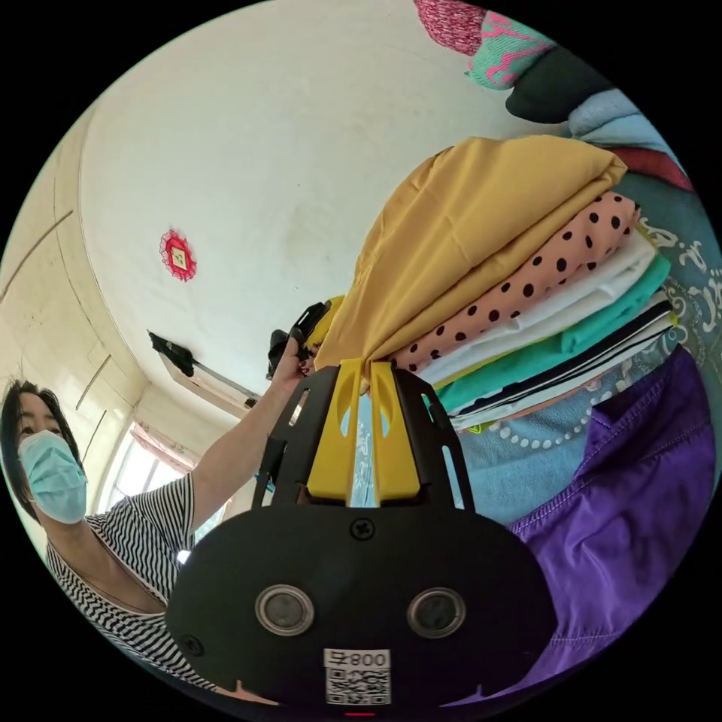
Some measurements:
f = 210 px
How far is the point at [307, 538] from where the picture was taken, in centimetres? Return JSON.
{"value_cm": 4.2}
How far is the point at [281, 532] from where the picture was taken, in centimetres? Return JSON.
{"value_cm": 4.3}
how far away is the point at [281, 532] from the point at [307, 538]
Measure in centimetres. Return JSON.
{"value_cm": 0.7}
Could you estimate how far the point at [286, 522] is from the camera, in centimetres? Return JSON.
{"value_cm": 4.5}
From this vantage point, how far off is the point at [390, 541], in centimetres? Return JSON.
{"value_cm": 4.2}
What's the as-the-crow-flies distance from the point at [457, 523] to the point at [286, 522], in centimetres? Return JSON.
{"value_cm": 4.5}
